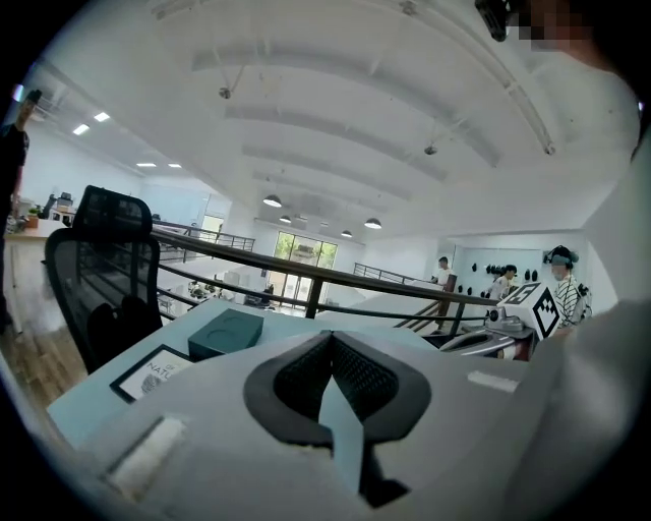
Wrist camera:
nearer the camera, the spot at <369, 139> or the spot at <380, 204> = spot at <369, 139>
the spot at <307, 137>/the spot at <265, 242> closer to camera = spot at <307, 137>
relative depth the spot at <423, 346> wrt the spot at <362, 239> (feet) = -19.6
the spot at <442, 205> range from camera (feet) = 12.4
